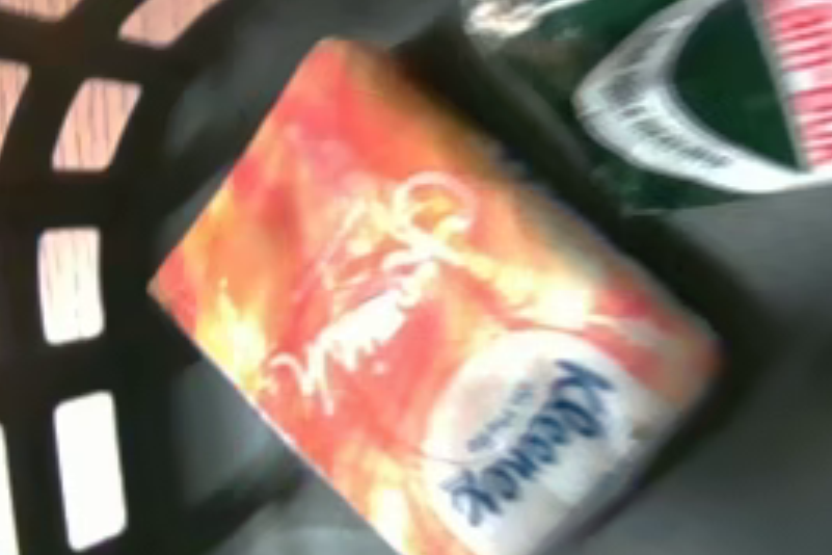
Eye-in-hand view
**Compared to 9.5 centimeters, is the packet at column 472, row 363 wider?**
no

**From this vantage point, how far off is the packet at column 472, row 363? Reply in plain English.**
The depth of the packet at column 472, row 363 is 14.2 centimeters.

